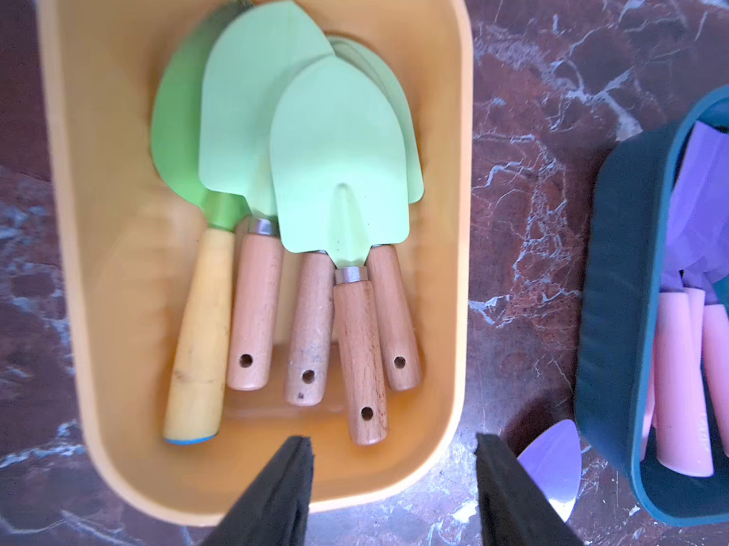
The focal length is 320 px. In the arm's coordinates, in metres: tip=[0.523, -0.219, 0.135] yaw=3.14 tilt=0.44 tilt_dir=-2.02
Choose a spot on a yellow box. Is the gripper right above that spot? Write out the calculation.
Yellow box: pixel (111, 34)
Spot straight below the gripper: (362, 361)
Error right in the picture ≈ -0.107 m
Error up in the picture ≈ 0.143 m
Picture right, in the arm's axes = (cos(yaw), sin(yaw)) = (cos(3.14), sin(3.14)) = (-1.000, 0.002)
Picture up, in the arm's axes = (-sin(yaw), cos(yaw)) = (-0.002, -1.000)
Move = error right · picture right + error up · picture up = -0.107 · (-1.000, 0.002) + 0.143 · (-0.002, -1.000) = (0.107, -0.143) m
Target = tip + move = (0.523, -0.219) + (0.107, -0.143) = (0.630, -0.362) m
Distance to move = √(0.107² + (-0.143)²) = 0.179 m
Lined up (within 0.02 m)? 0.179 ≥ 0.02, so no
